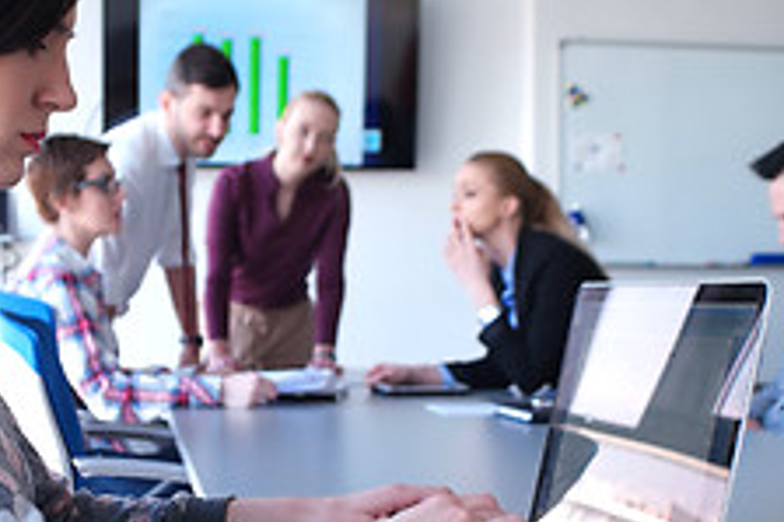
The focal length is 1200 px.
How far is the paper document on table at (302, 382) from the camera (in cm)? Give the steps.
Endpoints: (270, 384), (345, 383)
Actual size ≈ 15.5 cm
Size in pixels = √((345 - 270)² + (384 - 383)²) = 75 px
Depth = focal length · actual size / size in pixels = 1200 · 15.5 / 75 = 248.0 cm
